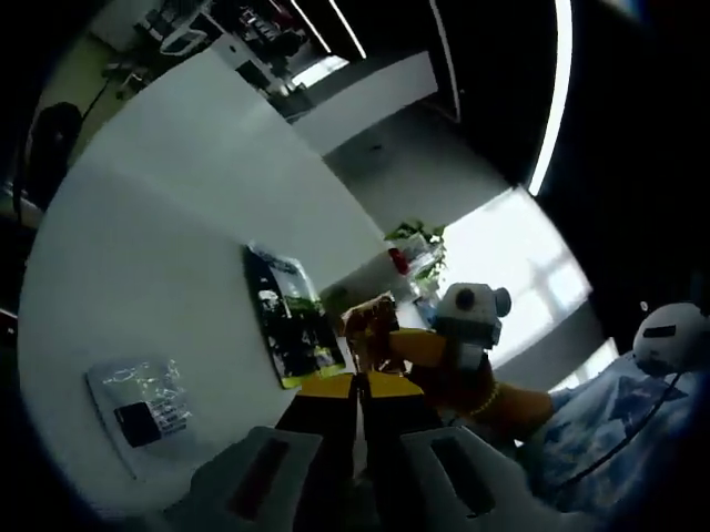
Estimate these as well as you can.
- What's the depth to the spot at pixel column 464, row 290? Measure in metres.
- Around 0.243m.
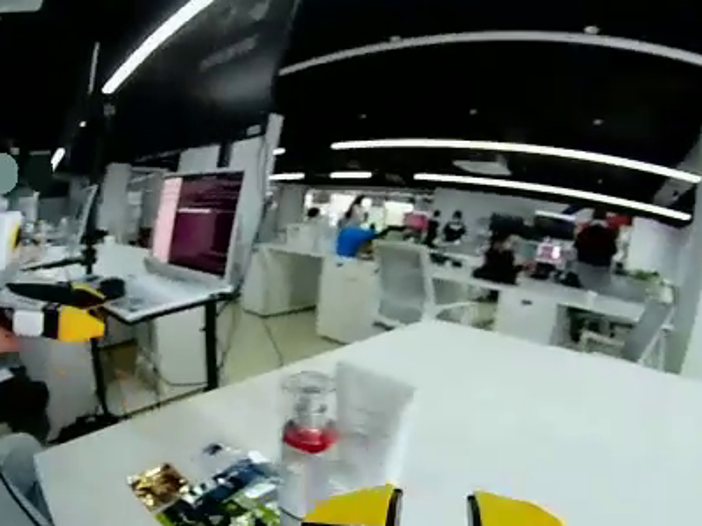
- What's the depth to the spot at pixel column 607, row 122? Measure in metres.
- Around 3.254m.
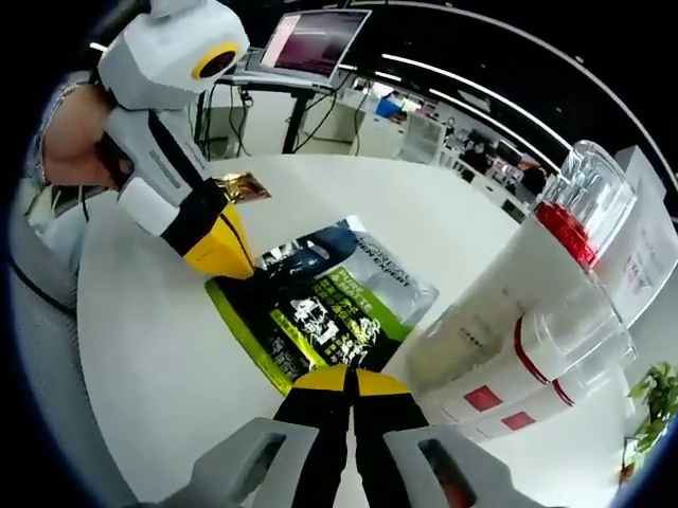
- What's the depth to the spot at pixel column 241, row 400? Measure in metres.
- Around 0.087m.
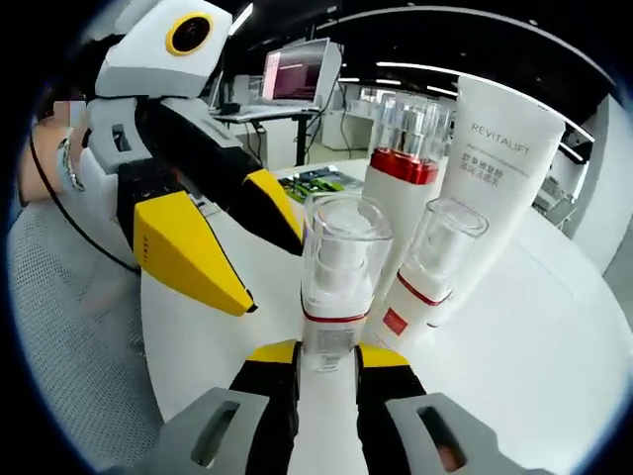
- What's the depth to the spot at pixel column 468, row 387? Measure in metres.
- Around 0.117m.
